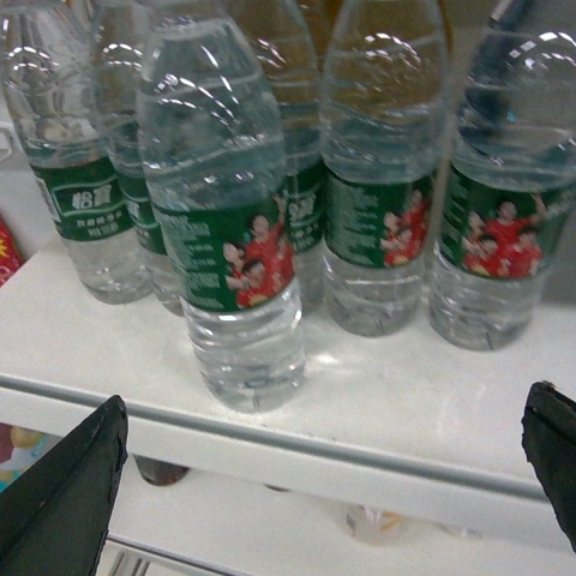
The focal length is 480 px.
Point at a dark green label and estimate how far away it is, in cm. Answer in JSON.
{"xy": [233, 229], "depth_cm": 19.7}
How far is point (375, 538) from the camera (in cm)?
47.8
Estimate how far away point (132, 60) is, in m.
0.246
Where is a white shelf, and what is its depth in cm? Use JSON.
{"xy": [424, 397], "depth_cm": 28.2}
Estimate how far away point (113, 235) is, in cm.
33.0
